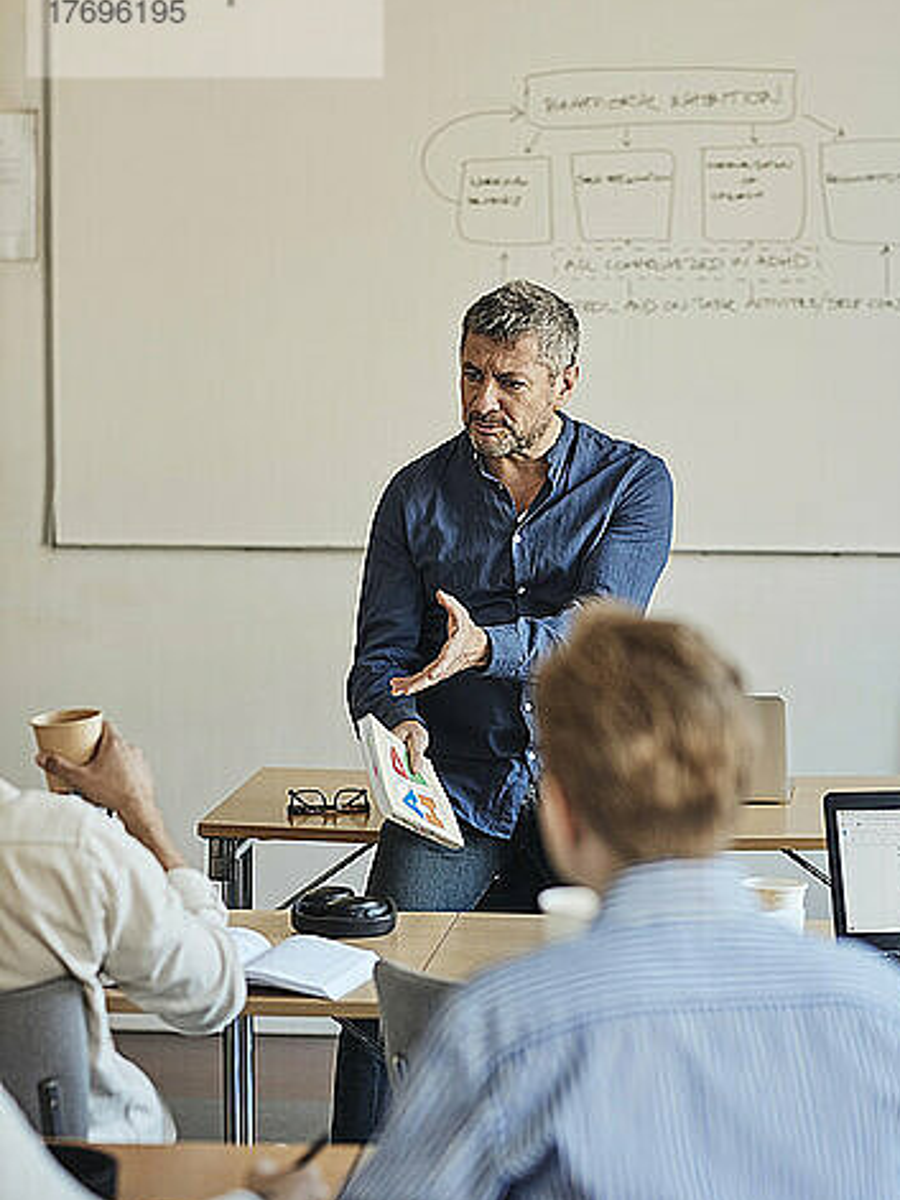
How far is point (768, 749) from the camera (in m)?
4.10
